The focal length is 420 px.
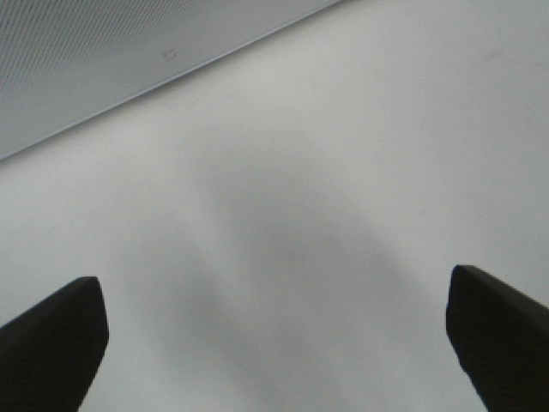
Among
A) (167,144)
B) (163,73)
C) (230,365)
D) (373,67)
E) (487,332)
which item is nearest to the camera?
(487,332)

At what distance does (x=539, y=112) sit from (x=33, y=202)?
1.168 ft

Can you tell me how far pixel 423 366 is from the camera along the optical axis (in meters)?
0.253

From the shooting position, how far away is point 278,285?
26.5 cm

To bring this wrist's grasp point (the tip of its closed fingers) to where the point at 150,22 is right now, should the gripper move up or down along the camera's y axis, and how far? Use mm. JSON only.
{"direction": "up", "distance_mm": 118}

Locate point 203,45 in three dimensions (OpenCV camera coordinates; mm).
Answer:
(-44, -90, 269)

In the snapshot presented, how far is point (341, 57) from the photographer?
32.0 centimetres

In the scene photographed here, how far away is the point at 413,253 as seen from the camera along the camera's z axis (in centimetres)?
27.4

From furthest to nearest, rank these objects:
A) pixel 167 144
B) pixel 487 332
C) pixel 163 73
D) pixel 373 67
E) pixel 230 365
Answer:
1. pixel 373 67
2. pixel 167 144
3. pixel 163 73
4. pixel 230 365
5. pixel 487 332

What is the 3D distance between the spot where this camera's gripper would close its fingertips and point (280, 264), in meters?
0.149

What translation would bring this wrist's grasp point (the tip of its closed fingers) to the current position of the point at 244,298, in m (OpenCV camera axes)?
(-0.018, 0.037, 0.141)

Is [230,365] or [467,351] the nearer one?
[467,351]

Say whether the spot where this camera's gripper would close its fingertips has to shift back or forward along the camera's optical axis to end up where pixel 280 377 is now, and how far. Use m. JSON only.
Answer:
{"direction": "forward", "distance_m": 0.128}

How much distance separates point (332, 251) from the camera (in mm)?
273

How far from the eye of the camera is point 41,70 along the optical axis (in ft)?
0.700

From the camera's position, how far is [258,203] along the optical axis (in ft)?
0.922

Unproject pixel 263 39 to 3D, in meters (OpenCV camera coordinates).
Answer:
(-0.007, -0.112, 0.322)

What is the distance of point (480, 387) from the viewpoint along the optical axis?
106 mm

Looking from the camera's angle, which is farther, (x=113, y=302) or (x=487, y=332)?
(x=113, y=302)

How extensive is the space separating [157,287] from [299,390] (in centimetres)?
10.5

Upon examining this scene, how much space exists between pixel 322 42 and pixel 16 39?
20.7cm

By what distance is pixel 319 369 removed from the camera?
0.251 meters

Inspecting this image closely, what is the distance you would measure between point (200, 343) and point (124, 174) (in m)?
0.120

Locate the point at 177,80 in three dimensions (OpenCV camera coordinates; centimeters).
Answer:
(-6.9, -7.8, 30.9)

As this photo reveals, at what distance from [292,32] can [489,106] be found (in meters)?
0.155

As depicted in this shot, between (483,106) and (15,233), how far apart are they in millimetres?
330

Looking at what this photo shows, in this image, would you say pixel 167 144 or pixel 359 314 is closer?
pixel 359 314
